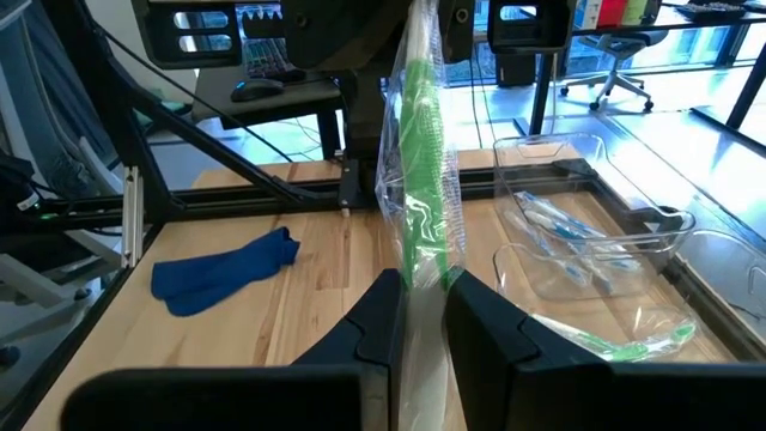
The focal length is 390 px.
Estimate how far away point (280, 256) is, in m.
0.543
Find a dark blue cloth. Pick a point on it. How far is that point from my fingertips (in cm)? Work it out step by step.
Where the fingertips would meet: pixel (427, 281), depth ≈ 10.9 cm
Dark blue cloth: pixel (195, 281), depth ≈ 51.4 cm
Ahead = object depth − fingertip depth = 51.4 − 10.9 = 40.5 cm
Right of the fingertips ≈ -27.0 cm
Down from the fingertips ≈ 7.0 cm
Straight-line distance = √(ahead² + right² + down²) = √(40.5² + (-27.0)² + 7.0²) = 49.2 cm
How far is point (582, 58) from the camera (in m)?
3.383
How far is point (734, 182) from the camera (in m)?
2.240
